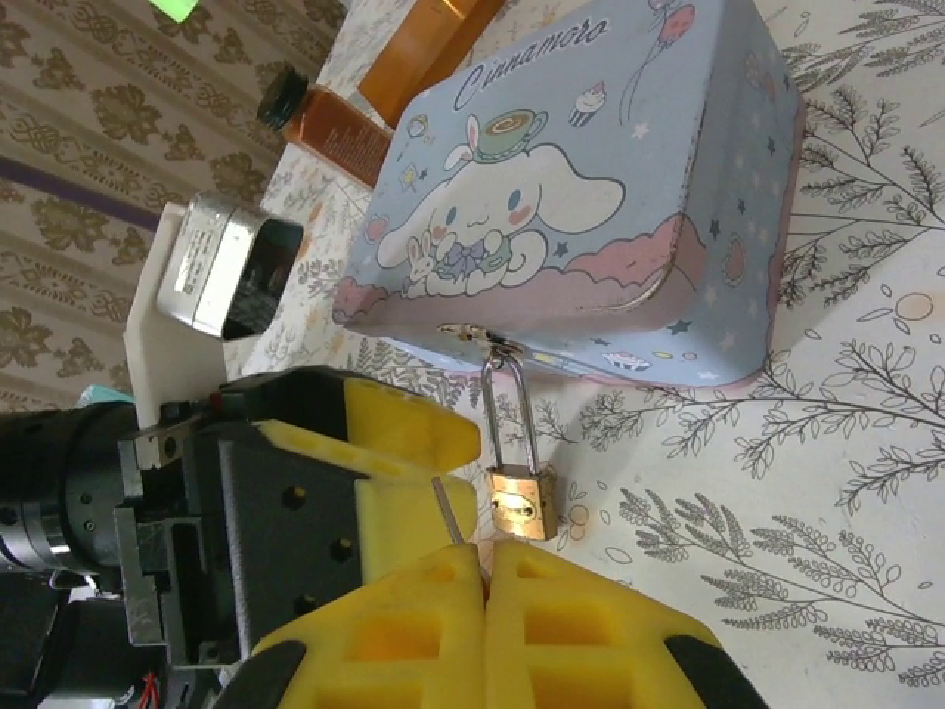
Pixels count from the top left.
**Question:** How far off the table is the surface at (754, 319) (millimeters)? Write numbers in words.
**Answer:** Sixteen millimetres

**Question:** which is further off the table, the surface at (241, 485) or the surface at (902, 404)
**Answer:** The surface at (241, 485)

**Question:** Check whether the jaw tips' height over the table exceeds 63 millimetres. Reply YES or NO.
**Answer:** YES

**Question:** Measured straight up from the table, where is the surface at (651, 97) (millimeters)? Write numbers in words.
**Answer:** Seventy-five millimetres

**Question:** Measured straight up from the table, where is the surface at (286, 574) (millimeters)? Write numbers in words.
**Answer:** One hundred fifteen millimetres

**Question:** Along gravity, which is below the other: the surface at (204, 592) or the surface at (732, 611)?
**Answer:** The surface at (732, 611)

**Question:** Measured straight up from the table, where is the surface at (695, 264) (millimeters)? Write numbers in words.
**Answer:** Sixty-three millimetres

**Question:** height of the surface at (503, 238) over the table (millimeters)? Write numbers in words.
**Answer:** Seventy-four millimetres

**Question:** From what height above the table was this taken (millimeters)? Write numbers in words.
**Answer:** One hundred ninety-two millimetres

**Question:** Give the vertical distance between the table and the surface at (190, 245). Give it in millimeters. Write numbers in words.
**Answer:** One hundred fifty-five millimetres

